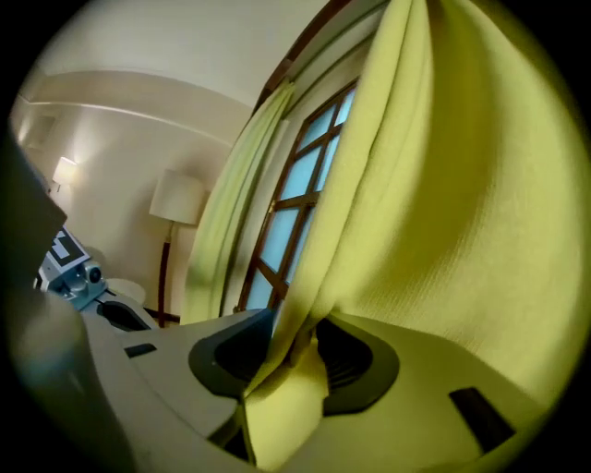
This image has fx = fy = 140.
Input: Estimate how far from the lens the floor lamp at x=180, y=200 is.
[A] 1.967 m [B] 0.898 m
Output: B
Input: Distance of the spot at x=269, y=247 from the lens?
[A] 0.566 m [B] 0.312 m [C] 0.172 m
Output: A
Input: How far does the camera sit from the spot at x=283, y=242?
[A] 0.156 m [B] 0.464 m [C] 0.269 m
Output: B
